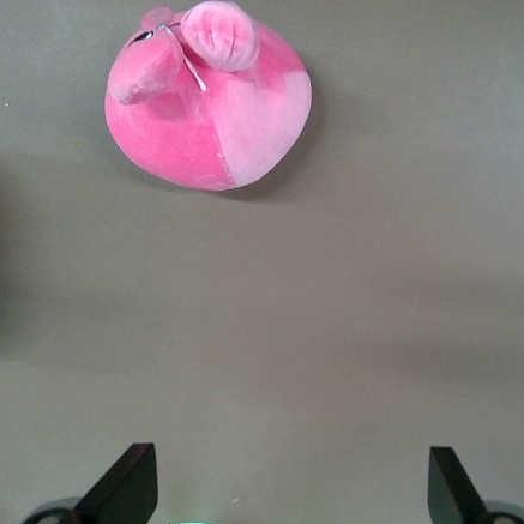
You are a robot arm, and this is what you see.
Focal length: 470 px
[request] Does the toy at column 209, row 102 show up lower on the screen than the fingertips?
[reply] No
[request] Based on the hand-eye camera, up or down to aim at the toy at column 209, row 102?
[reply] Up
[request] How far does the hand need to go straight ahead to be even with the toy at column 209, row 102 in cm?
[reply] 22.5 cm
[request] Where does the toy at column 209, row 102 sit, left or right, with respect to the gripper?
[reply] Left
